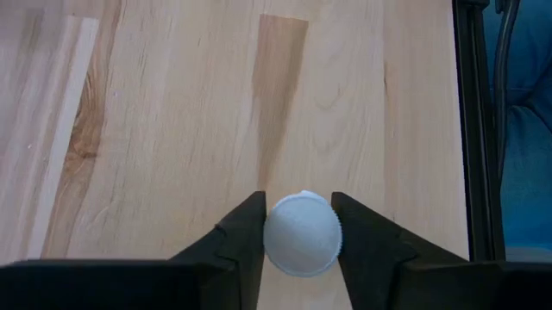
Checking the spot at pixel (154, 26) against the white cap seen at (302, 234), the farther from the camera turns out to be the spot at pixel (154, 26).
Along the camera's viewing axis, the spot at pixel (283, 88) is 175 millimetres out.
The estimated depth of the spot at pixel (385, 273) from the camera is 65 millimetres.
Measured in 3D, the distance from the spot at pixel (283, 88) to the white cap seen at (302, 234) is 111 millimetres.
